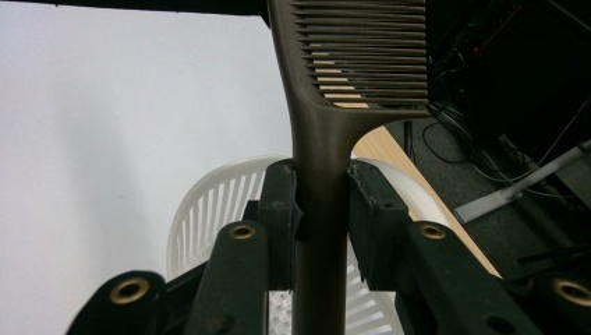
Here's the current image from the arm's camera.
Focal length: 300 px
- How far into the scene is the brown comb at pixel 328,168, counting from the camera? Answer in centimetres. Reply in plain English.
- From the lens, the brown comb at pixel 328,168 is about 9.2 cm away.
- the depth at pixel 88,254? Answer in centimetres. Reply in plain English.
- The z-distance from the camera to pixel 88,254 is 19.7 cm.
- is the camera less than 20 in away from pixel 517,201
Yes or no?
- no
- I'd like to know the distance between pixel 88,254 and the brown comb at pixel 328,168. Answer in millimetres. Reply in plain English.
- Between pixel 88,254 and the brown comb at pixel 328,168, the distance is 188 mm.
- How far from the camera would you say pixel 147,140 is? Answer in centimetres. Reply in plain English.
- The z-distance from the camera to pixel 147,140 is 26.2 cm.
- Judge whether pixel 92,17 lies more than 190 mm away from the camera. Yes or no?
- yes
